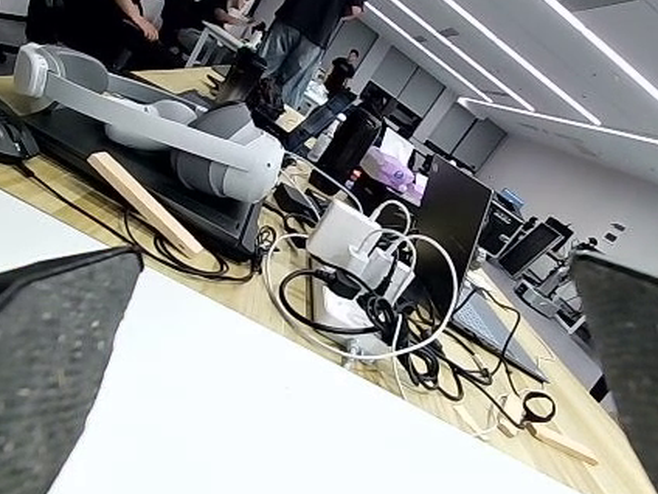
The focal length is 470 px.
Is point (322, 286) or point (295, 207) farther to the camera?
point (295, 207)

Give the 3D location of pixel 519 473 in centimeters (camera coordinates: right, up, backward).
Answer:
(20.3, -24.1, -48.7)

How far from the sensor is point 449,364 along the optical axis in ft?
2.124

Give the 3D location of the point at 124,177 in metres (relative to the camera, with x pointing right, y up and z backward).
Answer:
(-0.200, 0.068, -0.476)

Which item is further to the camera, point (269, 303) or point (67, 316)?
point (269, 303)

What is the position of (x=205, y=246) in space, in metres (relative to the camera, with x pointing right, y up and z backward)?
(-0.134, 0.001, -0.521)

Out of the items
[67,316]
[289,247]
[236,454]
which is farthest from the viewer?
[289,247]

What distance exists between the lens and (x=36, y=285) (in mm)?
62

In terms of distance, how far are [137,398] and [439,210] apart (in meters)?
0.761

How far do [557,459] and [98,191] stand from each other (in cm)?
63.5

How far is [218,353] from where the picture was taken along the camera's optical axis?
373mm

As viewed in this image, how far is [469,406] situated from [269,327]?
288 millimetres

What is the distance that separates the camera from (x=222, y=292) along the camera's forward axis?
465 millimetres

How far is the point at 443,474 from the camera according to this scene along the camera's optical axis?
1.325 ft

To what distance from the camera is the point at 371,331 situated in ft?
1.698

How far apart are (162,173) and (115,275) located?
513 mm

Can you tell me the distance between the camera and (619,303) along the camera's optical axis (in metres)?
0.073

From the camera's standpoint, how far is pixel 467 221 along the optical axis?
0.822 meters

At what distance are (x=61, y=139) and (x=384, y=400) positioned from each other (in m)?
0.411

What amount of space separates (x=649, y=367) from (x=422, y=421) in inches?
16.70

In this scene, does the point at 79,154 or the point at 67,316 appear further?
the point at 79,154

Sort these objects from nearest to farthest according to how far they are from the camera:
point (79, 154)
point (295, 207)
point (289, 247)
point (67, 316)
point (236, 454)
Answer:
point (67, 316) → point (236, 454) → point (79, 154) → point (289, 247) → point (295, 207)

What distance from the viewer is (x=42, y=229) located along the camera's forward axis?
38.3cm
